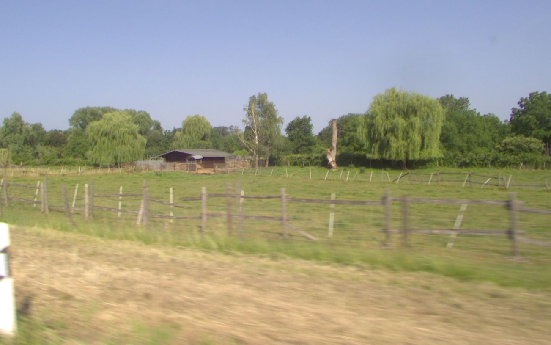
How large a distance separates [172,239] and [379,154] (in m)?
60.7

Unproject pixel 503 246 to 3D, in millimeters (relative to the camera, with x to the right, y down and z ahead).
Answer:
(6060, 1907, 11990)

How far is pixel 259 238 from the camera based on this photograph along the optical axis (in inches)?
490

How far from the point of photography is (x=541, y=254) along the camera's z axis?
35.5 feet

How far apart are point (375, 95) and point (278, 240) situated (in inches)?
2517

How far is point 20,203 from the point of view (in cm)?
2097

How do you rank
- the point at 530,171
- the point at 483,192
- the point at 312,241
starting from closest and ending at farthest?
the point at 312,241
the point at 483,192
the point at 530,171

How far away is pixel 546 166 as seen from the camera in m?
65.3

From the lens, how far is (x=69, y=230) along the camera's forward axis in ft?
35.3

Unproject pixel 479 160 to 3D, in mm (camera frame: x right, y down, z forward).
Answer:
(31391, -1919, 68491)

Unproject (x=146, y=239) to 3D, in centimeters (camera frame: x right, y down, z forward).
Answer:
(-312, 155, 976)

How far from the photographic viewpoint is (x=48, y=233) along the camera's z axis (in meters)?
9.82

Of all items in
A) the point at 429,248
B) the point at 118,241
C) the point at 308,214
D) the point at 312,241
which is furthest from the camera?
the point at 308,214

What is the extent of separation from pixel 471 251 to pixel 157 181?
4677 centimetres

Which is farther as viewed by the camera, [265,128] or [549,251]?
[265,128]

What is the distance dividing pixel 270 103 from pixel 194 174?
75.0 feet

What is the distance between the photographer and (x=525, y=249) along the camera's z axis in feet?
38.7

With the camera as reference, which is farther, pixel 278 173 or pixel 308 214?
pixel 278 173

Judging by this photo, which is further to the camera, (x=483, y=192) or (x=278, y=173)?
(x=278, y=173)

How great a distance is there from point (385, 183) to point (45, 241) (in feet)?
130

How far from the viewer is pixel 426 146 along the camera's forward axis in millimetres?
66353

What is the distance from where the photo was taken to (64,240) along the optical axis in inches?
360

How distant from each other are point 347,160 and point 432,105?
1739cm
